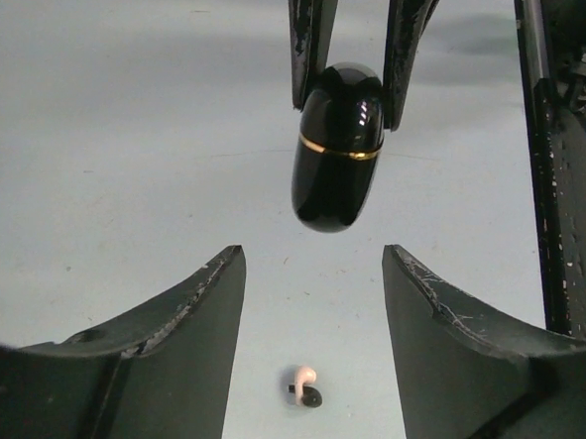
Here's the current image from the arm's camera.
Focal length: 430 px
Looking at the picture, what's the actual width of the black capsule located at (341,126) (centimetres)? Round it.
2cm

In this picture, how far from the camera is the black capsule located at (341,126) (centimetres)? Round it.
11cm

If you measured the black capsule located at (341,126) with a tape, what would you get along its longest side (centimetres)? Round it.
5cm

